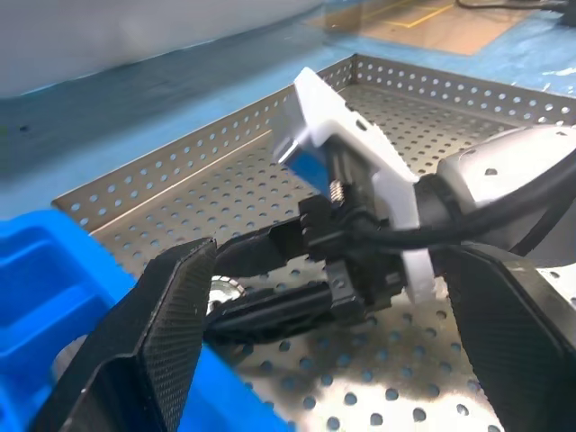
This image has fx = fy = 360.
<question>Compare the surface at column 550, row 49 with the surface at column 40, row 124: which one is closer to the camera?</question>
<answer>The surface at column 40, row 124.</answer>
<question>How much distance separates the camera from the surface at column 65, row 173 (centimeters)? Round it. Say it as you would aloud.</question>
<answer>Thirty-five centimetres.</answer>
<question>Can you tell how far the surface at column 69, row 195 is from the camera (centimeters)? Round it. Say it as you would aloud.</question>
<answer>Twenty-six centimetres.</answer>
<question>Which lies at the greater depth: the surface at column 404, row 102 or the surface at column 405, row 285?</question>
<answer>The surface at column 404, row 102.</answer>
